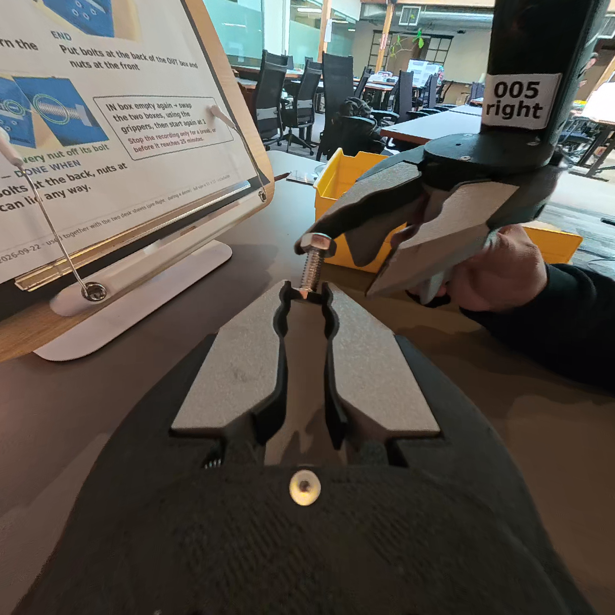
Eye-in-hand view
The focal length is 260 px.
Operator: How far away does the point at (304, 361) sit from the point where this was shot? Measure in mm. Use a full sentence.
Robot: The point at (304, 361) is at a depth of 240 mm.
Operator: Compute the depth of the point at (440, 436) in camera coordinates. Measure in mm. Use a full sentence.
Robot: The distance from the camera to the point at (440, 436) is 63 mm.
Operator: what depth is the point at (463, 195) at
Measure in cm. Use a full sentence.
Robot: The point at (463, 195) appears at a camera distance of 13.7 cm.
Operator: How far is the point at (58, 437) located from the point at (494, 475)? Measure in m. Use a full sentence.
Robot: The point at (494, 475) lies at a distance from the point at (58, 437) of about 0.248 m.
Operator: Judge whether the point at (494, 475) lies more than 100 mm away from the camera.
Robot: nope
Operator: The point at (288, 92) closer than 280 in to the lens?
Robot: yep
